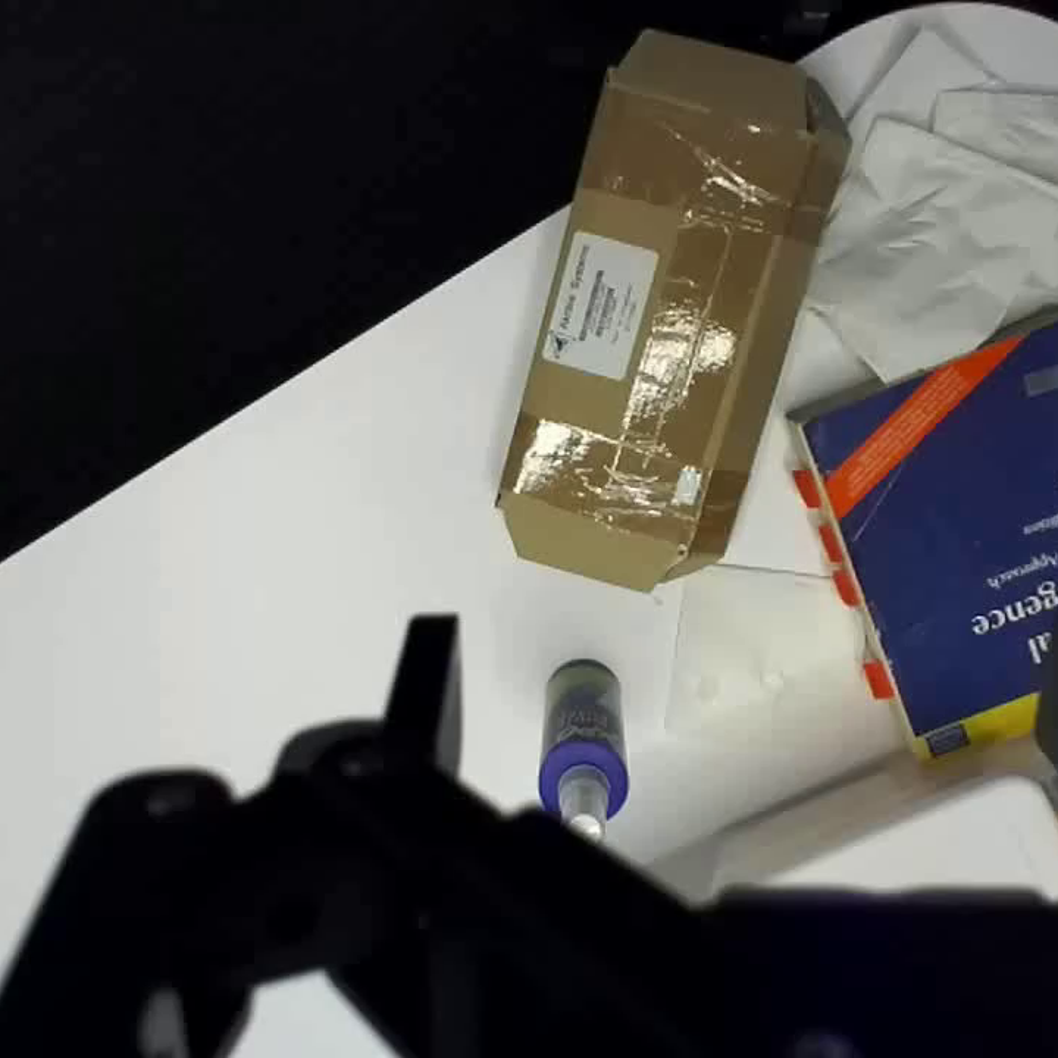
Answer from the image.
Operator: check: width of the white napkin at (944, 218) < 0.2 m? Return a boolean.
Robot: true
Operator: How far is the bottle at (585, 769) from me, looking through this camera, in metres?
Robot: 0.591
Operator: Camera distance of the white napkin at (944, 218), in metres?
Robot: 0.646
